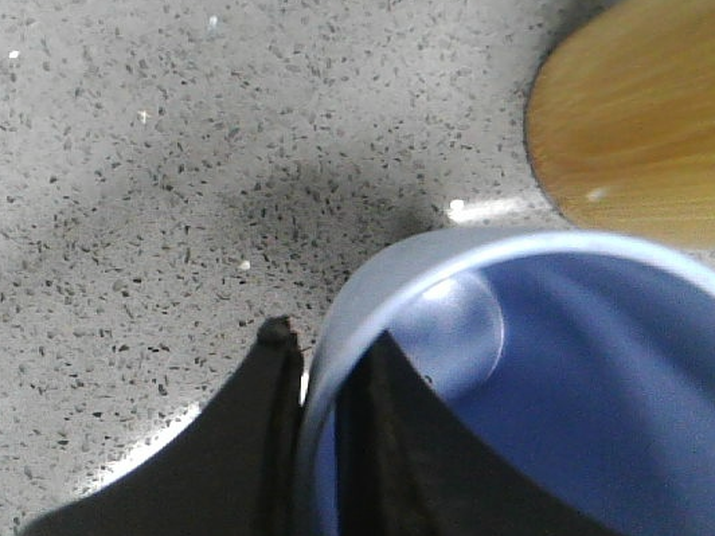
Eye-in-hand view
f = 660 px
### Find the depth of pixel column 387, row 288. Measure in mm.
It's about 112 mm away.

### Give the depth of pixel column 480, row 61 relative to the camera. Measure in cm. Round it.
I'd estimate 22 cm.

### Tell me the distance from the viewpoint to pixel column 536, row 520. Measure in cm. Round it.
About 7 cm from the camera.

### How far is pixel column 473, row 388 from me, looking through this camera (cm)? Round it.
Roughly 20 cm.

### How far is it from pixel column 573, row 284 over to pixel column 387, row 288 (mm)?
It's about 63 mm.

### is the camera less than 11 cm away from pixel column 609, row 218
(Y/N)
N

